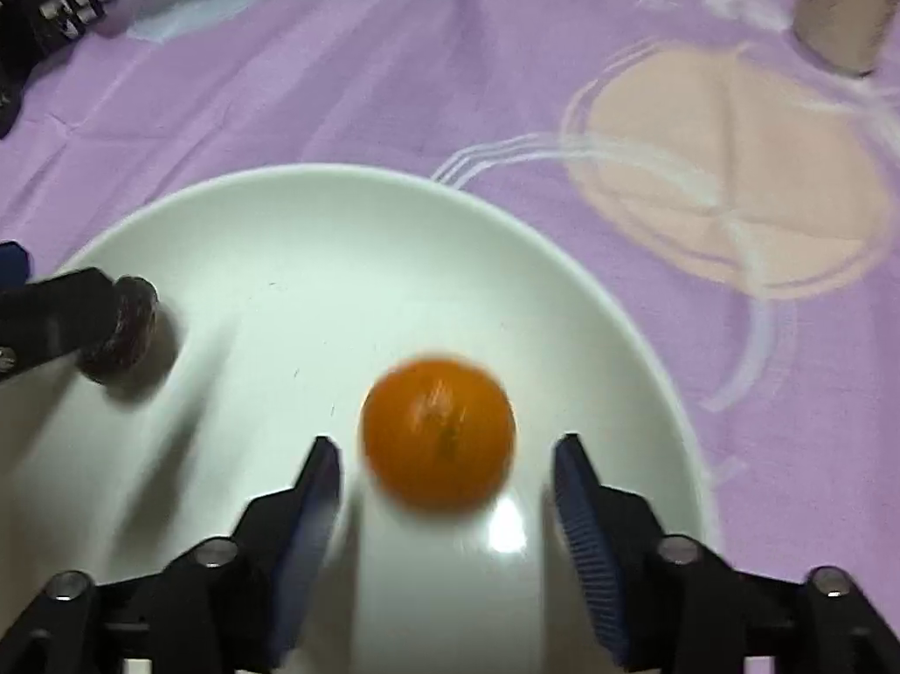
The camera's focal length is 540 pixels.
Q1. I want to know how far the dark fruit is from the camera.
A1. It's about 15.5 cm away.

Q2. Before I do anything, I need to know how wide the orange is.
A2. About 4.0 cm across.

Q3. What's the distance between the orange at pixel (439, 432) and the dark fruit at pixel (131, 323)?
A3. Around 10.9 cm.

